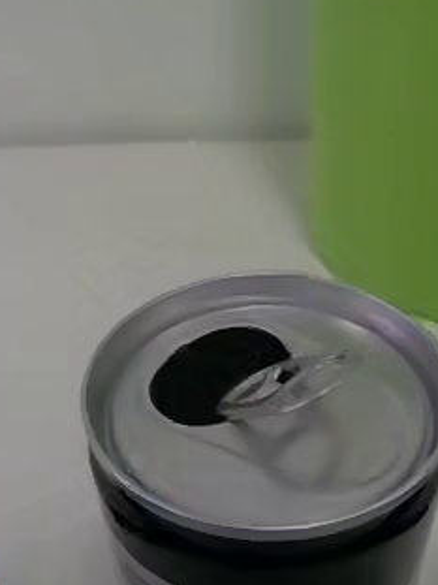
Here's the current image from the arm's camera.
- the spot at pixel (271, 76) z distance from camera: 15.5 inches.
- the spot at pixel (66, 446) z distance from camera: 9.3 inches.
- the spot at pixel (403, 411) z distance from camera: 4.0 inches.
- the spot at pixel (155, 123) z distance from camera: 16.2 inches.
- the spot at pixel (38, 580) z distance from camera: 7.7 inches.
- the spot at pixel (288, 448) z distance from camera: 3.8 inches.
